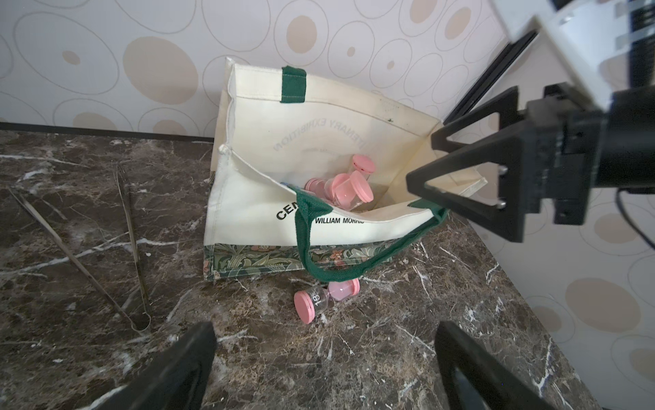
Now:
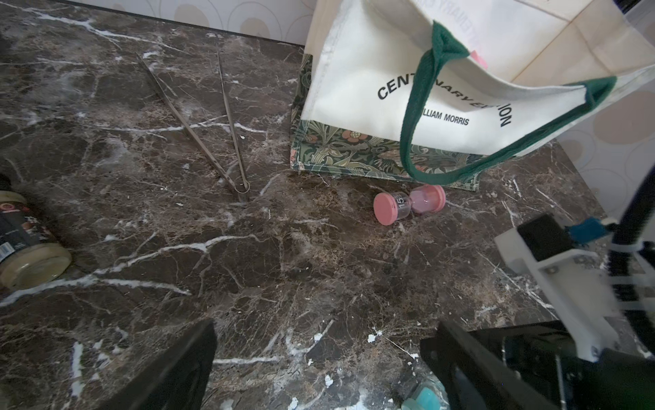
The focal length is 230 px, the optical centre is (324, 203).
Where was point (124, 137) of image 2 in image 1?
out of view
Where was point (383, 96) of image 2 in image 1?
[282, 217]
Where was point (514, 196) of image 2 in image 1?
[423, 259]
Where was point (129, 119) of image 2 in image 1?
out of view
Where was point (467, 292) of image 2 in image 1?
[389, 373]
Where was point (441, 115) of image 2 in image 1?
[340, 219]
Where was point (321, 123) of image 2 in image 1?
[227, 244]
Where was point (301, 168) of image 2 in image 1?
[216, 277]
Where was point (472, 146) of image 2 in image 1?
[372, 237]
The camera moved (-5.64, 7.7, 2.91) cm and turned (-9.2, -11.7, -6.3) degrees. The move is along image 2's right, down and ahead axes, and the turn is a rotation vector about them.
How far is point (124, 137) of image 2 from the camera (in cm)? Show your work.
Same point in image 1: out of view, so can't triangulate
Depth by eye ~ 28.6 cm
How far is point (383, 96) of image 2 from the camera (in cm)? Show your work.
Same point in image 1: (282, 217)
Lens distortion: small, but non-square pixels can throw off triangulation
Depth by eye ~ 24.7 cm
